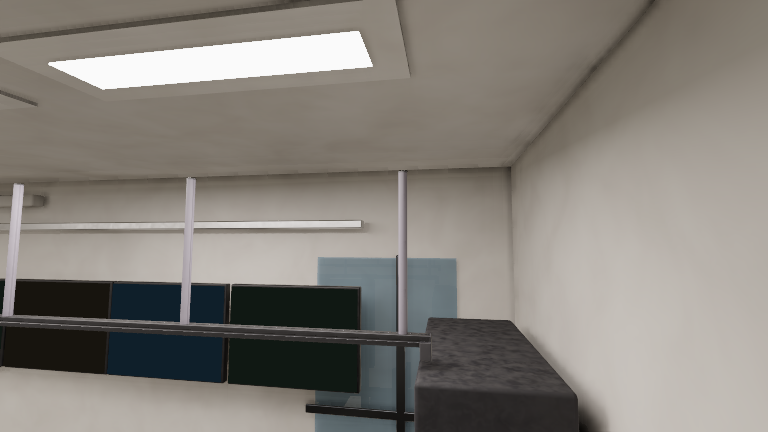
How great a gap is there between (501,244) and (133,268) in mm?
2828

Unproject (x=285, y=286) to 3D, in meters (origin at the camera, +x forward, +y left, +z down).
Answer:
(2.279, 0.642, 0.460)

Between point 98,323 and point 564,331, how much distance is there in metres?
1.86

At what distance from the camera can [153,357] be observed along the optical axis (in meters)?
2.38

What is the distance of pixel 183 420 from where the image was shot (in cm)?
261.2

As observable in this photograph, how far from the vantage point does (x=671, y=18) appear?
701mm

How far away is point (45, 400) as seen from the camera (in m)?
2.83

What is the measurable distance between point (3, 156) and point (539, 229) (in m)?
3.12

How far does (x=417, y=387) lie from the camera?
42.11 inches

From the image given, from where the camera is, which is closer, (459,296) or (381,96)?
(381,96)

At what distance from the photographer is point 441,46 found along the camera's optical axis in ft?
3.06

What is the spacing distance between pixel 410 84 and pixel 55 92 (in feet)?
4.06

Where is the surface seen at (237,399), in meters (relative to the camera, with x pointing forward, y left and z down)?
(2.554, 1.071, 1.342)

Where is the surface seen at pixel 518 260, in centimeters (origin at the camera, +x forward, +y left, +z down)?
(215.5, -83.0, 27.5)

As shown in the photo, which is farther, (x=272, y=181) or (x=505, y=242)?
(x=272, y=181)

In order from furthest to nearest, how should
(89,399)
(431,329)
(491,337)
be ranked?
(89,399), (431,329), (491,337)

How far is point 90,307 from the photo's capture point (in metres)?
2.49

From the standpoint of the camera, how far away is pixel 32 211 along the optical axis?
9.827 ft

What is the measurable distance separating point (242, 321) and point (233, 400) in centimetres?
73.2

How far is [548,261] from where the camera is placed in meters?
1.54

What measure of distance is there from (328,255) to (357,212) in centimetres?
37.5

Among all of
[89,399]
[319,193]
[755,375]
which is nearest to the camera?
[755,375]

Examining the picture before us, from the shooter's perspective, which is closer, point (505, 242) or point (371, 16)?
point (371, 16)
